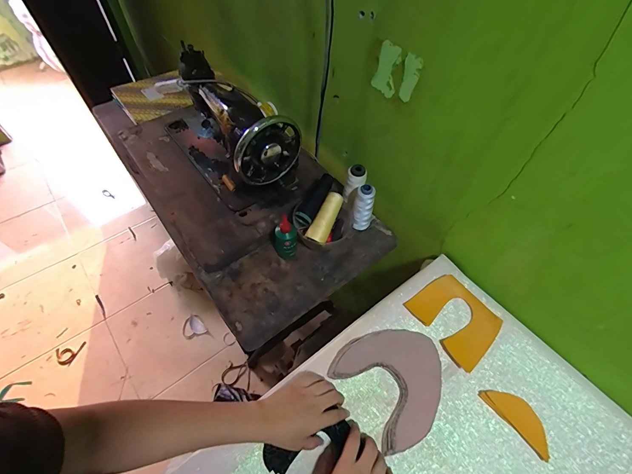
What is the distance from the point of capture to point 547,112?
39.5 cm

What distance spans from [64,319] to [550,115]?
1.671 meters

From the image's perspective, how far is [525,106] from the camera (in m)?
0.413

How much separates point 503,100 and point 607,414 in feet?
1.681

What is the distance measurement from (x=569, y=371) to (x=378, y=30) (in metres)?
0.654

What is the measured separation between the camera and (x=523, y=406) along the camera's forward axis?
506mm

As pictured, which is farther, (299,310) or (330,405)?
(299,310)

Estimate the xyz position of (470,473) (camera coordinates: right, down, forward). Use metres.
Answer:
(0.221, 0.338, 0.459)

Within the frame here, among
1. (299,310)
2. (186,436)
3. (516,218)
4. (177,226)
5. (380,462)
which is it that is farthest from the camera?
(177,226)

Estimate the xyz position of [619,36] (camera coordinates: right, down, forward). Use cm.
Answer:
(29.4, -19.5, 31.1)

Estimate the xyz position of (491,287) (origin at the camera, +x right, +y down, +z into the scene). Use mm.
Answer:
(338, 97, 618)

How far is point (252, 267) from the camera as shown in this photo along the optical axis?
0.649 meters

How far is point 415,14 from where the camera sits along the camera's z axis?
464 millimetres

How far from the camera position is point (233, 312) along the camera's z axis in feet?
1.936

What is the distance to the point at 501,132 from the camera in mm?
457

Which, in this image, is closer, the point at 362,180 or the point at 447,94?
the point at 447,94

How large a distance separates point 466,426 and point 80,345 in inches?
53.76

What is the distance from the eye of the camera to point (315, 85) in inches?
29.57

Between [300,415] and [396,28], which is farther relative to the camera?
[396,28]

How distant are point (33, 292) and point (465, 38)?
5.739 feet

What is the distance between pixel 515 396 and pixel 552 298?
0.167m

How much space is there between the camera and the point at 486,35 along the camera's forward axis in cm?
41.1

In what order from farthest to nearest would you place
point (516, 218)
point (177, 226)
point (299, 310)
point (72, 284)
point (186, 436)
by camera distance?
1. point (72, 284)
2. point (177, 226)
3. point (299, 310)
4. point (516, 218)
5. point (186, 436)
